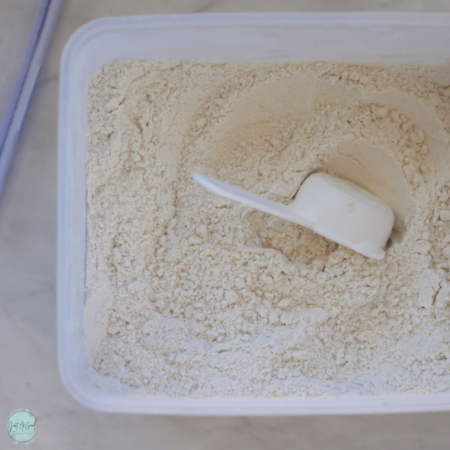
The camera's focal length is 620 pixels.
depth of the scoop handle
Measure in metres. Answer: roughly 0.386 metres
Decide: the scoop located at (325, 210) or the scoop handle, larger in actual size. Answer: the scoop
